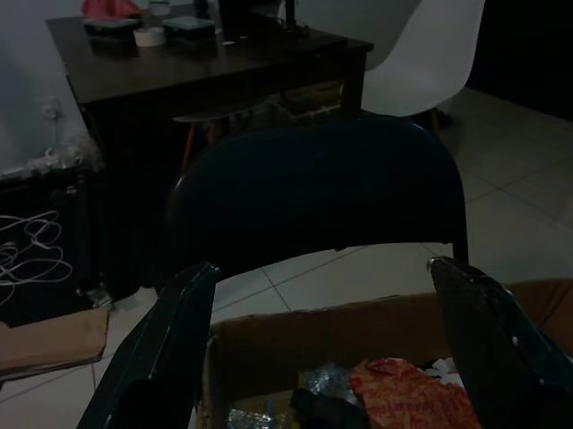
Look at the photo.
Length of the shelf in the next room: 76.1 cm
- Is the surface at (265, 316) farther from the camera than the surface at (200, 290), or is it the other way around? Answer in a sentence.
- The surface at (265, 316) is further.
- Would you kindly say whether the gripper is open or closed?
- The gripper is open.
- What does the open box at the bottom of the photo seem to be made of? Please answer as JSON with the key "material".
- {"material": "cardboard"}
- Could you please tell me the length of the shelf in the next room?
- 76.1 cm
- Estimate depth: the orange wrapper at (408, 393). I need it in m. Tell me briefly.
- Roughly 0.378 m from the viewpoint.
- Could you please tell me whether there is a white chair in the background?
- Yes, there is a white chair in the background.
